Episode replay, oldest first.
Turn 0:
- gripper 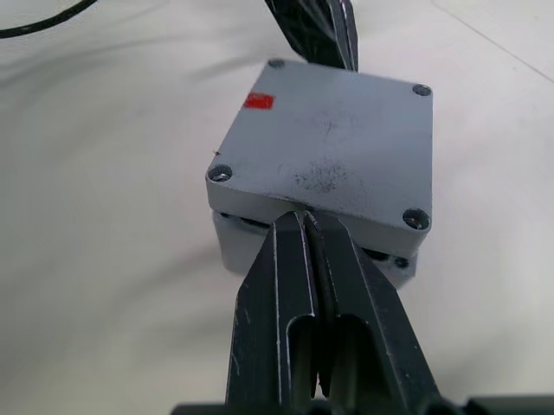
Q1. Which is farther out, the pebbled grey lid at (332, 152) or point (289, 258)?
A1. The pebbled grey lid at (332, 152).

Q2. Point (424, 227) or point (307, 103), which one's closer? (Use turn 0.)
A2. Point (424, 227).

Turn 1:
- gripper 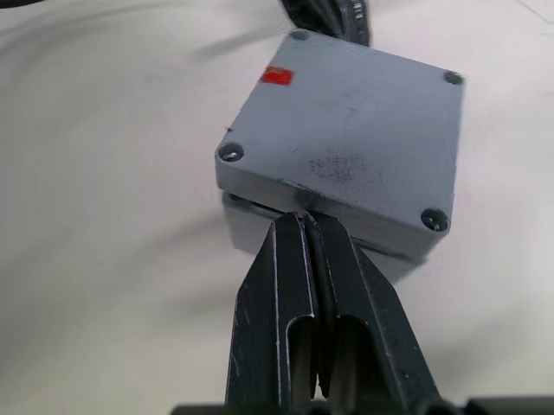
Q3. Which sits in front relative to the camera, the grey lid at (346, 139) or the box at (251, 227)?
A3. The grey lid.

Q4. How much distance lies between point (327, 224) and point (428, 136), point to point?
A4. About 1.9in.

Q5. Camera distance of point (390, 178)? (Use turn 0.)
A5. About 4.1in.

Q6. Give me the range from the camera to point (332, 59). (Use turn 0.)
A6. About 6.2in.

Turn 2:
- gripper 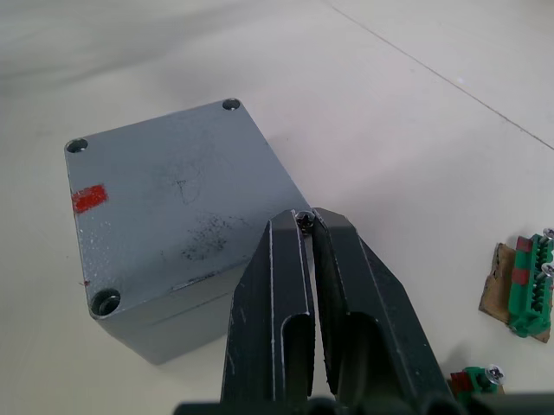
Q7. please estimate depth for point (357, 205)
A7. About 6.9in.

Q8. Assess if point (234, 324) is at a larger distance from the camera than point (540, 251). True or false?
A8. False.

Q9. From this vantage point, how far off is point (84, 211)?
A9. About 4.3in.

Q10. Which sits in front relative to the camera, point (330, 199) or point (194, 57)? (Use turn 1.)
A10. Point (330, 199).

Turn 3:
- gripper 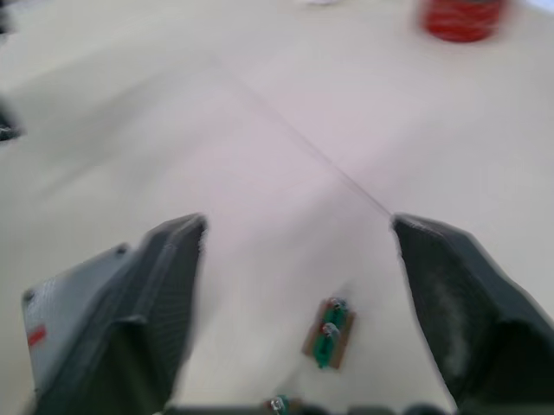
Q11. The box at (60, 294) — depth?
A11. About 8.4in.

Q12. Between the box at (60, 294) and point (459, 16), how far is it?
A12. About 19.6in.

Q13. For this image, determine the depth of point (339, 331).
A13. About 8.8in.

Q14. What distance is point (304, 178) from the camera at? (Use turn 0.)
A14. About 4.1in.

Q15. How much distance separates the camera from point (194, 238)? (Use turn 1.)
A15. About 5.6in.

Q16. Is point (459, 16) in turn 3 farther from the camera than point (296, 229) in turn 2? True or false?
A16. True.

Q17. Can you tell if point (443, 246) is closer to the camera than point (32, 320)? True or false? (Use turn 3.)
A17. True.

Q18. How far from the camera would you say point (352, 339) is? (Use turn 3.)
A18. About 9.0in.

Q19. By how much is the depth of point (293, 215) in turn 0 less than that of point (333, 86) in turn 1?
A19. 0.8in.

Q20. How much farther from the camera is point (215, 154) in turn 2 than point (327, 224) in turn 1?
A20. 1.3in.

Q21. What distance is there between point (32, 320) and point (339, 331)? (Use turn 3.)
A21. About 7.6in.

